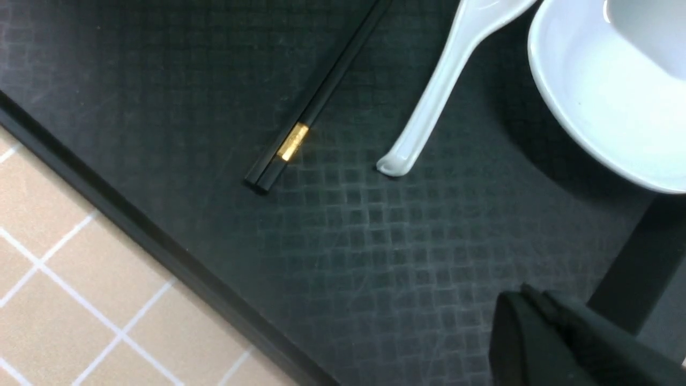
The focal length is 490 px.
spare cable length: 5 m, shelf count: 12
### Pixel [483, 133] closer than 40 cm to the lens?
yep

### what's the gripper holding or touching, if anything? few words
nothing that can be seen

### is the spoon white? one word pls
Yes

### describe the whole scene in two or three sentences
A dark textured tray or mat sits over a tan tiled surface with pale grid lines. On it are black chopsticks with a gold band, a white spoon, and part of a white bowl-like dish at the upper right. A dark, blurry shape pokes in at the bottom right.

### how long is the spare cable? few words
5 m

